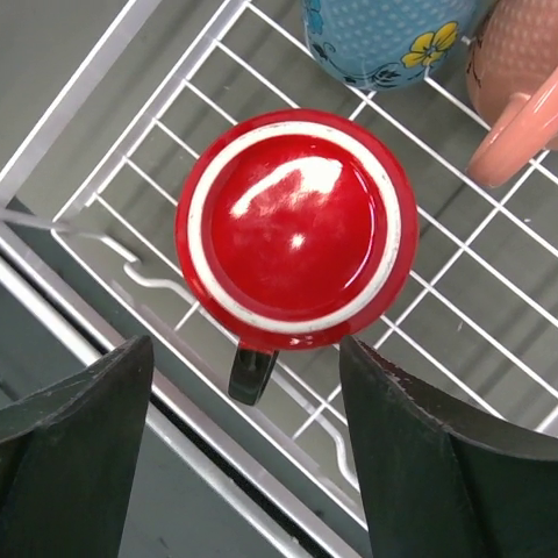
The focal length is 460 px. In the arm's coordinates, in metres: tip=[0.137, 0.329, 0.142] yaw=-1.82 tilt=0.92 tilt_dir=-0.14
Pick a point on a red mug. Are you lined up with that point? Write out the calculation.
Red mug: pixel (297, 220)
Going straight down, the gripper lands at: (248, 343)
Error right in the image ≈ 0.016 m
Error up in the image ≈ 0.041 m
Image right, in the arm's axes = (cos(yaw), sin(yaw)) = (cos(-1.82), sin(-1.82)) = (-0.247, -0.969)
Image up, in the arm's axes = (-sin(yaw), cos(yaw)) = (0.969, -0.247)
Move = error right * image right + error up * image up = 0.016 * (-0.247, -0.969) + 0.041 * (0.969, -0.247) = (0.036, -0.026) m
Goal = tip + move = (0.137, 0.329) + (0.036, -0.026) = (0.173, 0.303) m
Distance to move = sqrt(0.036^2 + (-0.026)^2) = 0.044 m
Lined up (within 0.02 m)? 0.044 >= 0.02, so no
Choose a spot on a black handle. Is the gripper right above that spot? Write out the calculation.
Black handle: pixel (252, 366)
Going straight down, the gripper lands at: (248, 343)
Error right in the image ≈ -0.002 m
Error up in the image ≈ -0.012 m
Image right, in the arm's axes = (cos(yaw), sin(yaw)) = (cos(-1.82), sin(-1.82)) = (-0.247, -0.969)
Image up, in the arm's axes = (-sin(yaw), cos(yaw)) = (0.969, -0.247)
Move = error right * image right + error up * image up = -0.002 * (-0.247, -0.969) + (-0.012) * (0.969, -0.247) = (-0.011, 0.005) m
Goal = tip + move = (0.137, 0.329) + (-0.011, 0.005) = (0.126, 0.334) m
Distance to move = sqrt((-0.011)^2 + 0.005^2) = 0.012 m
Lined up (within 0.02 m)? 0.012 < 0.02, so yes
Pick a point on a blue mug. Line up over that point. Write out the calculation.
Blue mug: pixel (377, 45)
Going straight down, the gripper lands at: (248, 343)
Error right in the image ≈ 0.048 m
Error up in the image ≈ 0.121 m
Image right, in the arm's axes = (cos(yaw), sin(yaw)) = (cos(-1.82), sin(-1.82)) = (-0.247, -0.969)
Image up, in the arm's axes = (-sin(yaw), cos(yaw)) = (0.969, -0.247)
Move = error right * image right + error up * image up = 0.048 * (-0.247, -0.969) + 0.121 * (0.969, -0.247) = (0.105, -0.076) m
Goal = tip + move = (0.137, 0.329) + (0.105, -0.076) = (0.242, 0.253) m
Distance to move = sqrt(0.105^2 + (-0.076)^2) = 0.130 m
Already lined up (within 0.02 m)? 0.130 >= 0.02, so no
